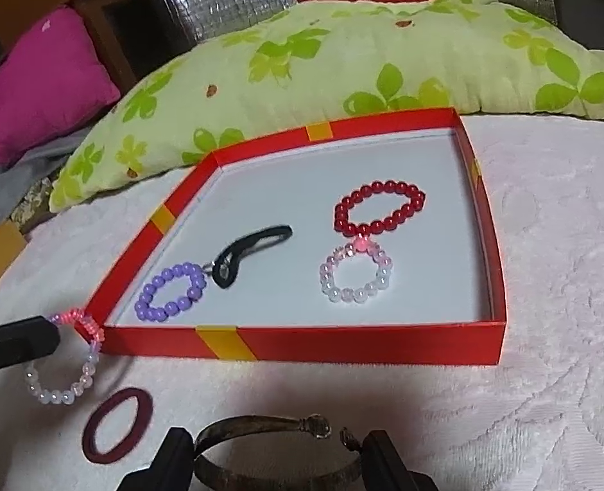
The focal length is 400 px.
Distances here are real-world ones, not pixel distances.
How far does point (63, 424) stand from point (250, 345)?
0.15 meters

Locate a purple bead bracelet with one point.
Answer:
[170,292]

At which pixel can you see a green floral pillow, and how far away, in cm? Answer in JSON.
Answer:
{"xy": [362, 54], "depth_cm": 41.5}

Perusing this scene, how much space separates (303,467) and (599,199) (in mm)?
286

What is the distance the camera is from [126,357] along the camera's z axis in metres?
0.24

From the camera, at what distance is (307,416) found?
16.9 centimetres

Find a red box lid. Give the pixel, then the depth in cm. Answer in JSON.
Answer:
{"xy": [369, 344], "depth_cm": 17.2}

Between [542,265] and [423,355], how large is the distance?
0.11 meters

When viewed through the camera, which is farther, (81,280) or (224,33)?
(224,33)

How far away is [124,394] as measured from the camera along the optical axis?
215mm

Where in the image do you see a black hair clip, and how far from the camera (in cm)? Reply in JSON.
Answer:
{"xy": [224, 269], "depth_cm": 27.1}

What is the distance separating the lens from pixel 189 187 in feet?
1.28

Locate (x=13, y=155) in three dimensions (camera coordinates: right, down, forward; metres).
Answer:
(-0.665, -0.256, 0.739)

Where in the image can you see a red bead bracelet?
[379, 209]

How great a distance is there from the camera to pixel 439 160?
31.6cm

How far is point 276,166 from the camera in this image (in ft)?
1.30

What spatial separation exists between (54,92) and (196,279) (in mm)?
770

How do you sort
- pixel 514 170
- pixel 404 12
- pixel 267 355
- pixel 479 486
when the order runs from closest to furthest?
1. pixel 479 486
2. pixel 267 355
3. pixel 514 170
4. pixel 404 12

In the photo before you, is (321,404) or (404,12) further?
(404,12)

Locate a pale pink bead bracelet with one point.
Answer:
[356, 276]

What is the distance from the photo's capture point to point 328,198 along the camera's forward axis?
310mm

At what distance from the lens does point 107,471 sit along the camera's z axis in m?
0.17

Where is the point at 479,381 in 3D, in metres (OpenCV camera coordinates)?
(0.082, 0.057, 0.159)
